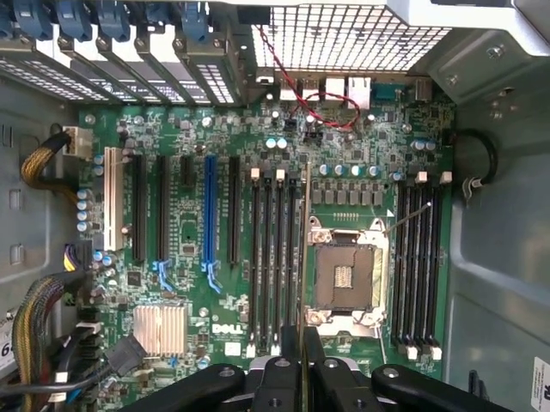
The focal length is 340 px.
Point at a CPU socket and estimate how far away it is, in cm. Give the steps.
Position in the image: (345, 276)
Endpoints: (344, 332), (349, 230)
Span in pixels = √((349 - 344)² + (332 - 230)²) = 102 px
Real span ≈ 8.8 cm
Depth = focal length · real span / span in pixels = 340 · 8.8 / 102 = 29.3 cm
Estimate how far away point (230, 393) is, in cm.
9.6
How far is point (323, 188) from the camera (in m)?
0.293
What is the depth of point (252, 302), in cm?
29.5
